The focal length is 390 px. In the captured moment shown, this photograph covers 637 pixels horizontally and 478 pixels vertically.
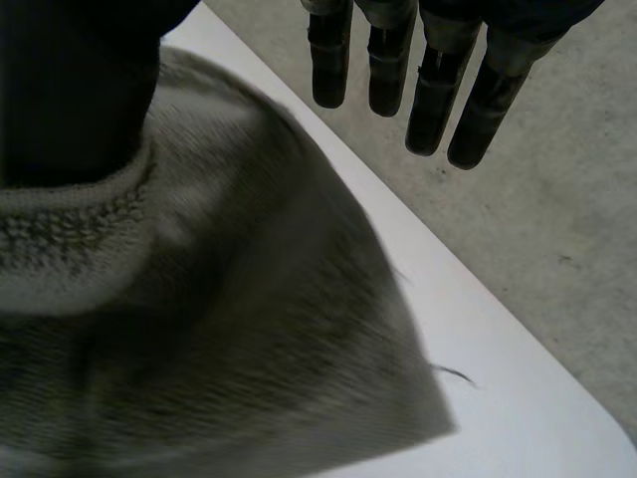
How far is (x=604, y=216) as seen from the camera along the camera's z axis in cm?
49.2

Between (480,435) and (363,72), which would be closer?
(480,435)

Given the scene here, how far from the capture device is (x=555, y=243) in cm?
52.7

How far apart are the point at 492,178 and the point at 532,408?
0.980ft

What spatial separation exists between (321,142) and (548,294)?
39.2 centimetres

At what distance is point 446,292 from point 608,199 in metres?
0.233

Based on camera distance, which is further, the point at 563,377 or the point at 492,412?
the point at 563,377

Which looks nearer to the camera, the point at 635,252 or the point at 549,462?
the point at 549,462

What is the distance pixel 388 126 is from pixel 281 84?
20.7 cm

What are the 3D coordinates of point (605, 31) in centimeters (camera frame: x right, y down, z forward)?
(34.0, -23.9, 45.5)

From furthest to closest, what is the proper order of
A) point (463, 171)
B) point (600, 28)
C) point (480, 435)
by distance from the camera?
point (463, 171) > point (600, 28) > point (480, 435)

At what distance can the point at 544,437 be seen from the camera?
391 millimetres

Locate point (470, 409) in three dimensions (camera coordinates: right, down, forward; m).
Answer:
(0.138, 0.155, 0.346)

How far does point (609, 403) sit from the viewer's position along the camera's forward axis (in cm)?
53.3

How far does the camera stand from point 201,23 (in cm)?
66.6

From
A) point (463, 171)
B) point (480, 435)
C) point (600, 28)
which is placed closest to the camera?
point (480, 435)

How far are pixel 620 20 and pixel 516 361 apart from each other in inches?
16.30

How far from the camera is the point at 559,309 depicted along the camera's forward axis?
54.1 centimetres

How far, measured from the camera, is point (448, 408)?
32.8 centimetres

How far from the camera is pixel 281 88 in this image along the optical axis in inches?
26.26

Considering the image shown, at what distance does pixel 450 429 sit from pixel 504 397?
121 mm

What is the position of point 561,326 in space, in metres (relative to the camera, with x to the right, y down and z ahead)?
(0.346, 0.126, 0.544)

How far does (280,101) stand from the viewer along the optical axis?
62.5cm
